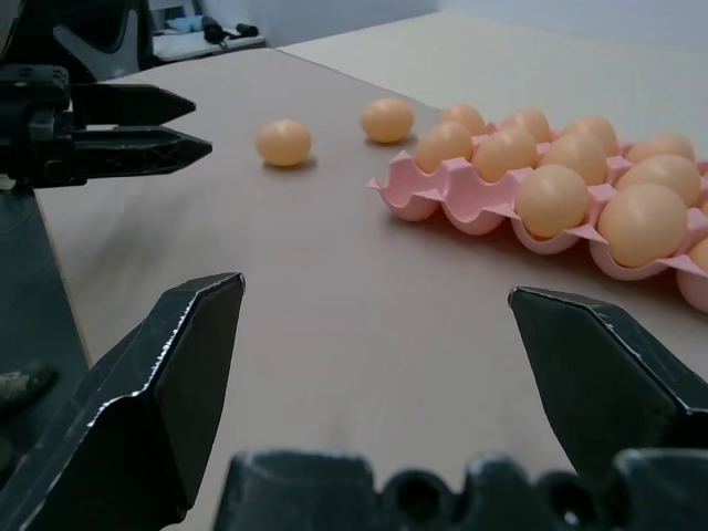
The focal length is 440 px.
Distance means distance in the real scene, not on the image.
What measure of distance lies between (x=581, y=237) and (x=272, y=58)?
659 mm

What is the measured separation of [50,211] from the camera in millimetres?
366

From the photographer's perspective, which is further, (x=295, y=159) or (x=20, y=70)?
(x=295, y=159)

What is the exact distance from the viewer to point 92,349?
0.773ft

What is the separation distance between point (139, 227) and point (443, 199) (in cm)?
23.0

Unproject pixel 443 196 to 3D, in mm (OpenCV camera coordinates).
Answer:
(64, -46, 297)

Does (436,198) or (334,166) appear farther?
(334,166)

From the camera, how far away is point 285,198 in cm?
36.1

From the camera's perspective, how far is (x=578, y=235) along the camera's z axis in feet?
0.763

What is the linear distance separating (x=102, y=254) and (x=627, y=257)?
33.1 centimetres

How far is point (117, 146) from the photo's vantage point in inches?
9.30

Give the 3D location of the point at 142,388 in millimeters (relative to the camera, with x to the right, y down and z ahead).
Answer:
(-27, 16, 57)

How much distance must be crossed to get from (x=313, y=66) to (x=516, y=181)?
497 millimetres

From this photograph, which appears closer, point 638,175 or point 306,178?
point 638,175

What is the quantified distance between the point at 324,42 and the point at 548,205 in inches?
27.48

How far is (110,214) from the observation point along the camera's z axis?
1.170ft

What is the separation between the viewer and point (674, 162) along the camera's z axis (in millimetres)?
252

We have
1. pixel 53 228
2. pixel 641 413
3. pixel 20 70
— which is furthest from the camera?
pixel 53 228

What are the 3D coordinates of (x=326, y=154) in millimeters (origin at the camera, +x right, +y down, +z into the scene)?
(-20, -106, 421)

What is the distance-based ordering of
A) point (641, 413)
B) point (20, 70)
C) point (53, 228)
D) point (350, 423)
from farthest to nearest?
point (53, 228) > point (20, 70) > point (350, 423) > point (641, 413)

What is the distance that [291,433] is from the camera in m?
0.189

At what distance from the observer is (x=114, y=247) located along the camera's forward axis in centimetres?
31.7

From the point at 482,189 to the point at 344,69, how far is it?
0.444 m
